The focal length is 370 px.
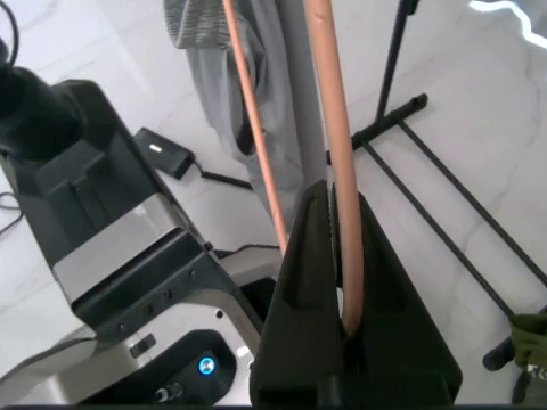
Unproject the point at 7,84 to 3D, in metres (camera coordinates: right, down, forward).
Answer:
(-0.261, -0.119, 0.378)

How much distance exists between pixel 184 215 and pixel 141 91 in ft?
3.419

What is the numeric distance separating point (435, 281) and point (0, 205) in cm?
135.5

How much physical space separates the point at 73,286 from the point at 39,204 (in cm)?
11.5

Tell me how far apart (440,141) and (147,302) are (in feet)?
3.446

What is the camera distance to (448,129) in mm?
1164

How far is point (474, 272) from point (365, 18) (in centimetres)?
100.0

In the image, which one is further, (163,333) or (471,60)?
(471,60)

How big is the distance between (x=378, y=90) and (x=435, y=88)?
196 millimetres

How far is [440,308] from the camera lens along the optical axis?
96.8 cm

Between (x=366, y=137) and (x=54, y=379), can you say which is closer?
(x=54, y=379)

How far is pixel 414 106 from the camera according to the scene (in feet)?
3.849

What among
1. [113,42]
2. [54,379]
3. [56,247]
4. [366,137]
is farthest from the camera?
[113,42]

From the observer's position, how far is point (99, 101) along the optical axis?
0.478m

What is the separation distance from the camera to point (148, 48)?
1.398m

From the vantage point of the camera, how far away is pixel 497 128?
1142 millimetres

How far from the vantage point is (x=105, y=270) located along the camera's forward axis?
39.7 centimetres

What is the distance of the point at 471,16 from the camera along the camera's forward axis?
4.310 feet

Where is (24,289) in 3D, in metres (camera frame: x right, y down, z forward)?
(-0.721, 0.247, 1.110)

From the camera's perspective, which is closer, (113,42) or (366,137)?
(366,137)

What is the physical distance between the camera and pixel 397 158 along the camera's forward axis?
114.5cm

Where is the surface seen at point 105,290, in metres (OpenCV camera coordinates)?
(-0.174, 0.090, 0.394)

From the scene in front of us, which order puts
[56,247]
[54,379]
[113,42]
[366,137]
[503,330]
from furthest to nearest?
[113,42] → [366,137] → [503,330] → [56,247] → [54,379]
